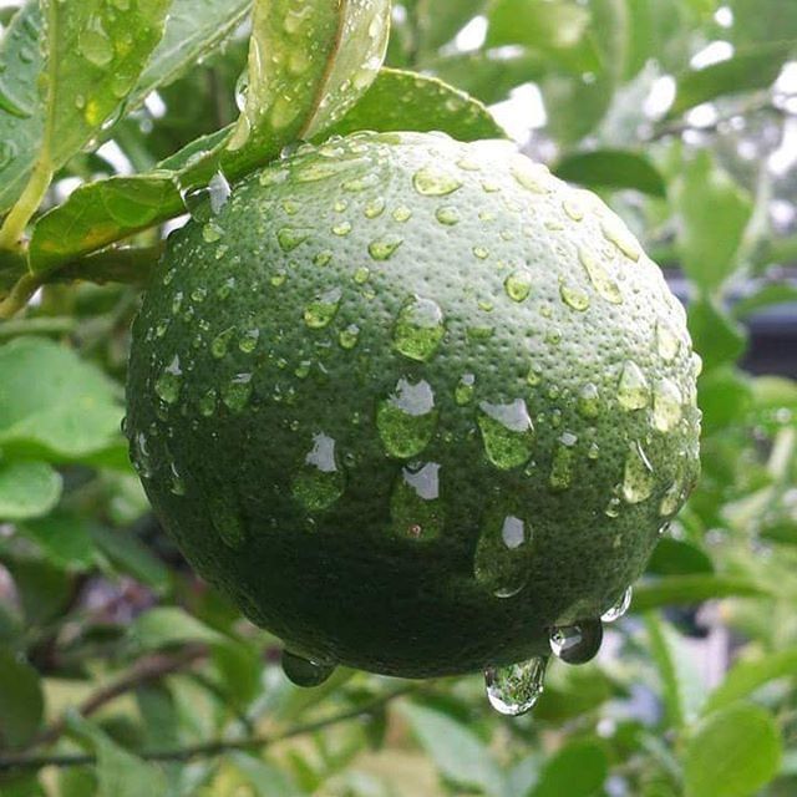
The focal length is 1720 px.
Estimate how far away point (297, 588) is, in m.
0.17
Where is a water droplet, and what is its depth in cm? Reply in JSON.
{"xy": [407, 419], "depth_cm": 15.9}
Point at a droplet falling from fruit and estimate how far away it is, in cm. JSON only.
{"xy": [516, 686], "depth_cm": 18.7}
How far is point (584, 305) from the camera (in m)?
0.16
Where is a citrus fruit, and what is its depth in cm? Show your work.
Pixel: (411, 402)
Edges: (152, 283), (670, 517)
Span in the image = √((670 - 152)² + (517 - 283)²) = 568 px
Actual span ≈ 5.4 cm
Distance = focal length × actual span / span in the image = 1720 × 5.4 / 568 = 16.4 cm
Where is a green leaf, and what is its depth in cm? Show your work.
Pixel: (419, 108)
Edges: (354, 106), (497, 122)
Span in the image = √((497 - 354)² + (122 - 106)²) = 144 px
Actual span ≈ 1.5 cm
Distance = focal length × actual span / span in the image = 1720 × 1.5 / 144 = 17.9 cm
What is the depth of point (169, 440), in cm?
16.7
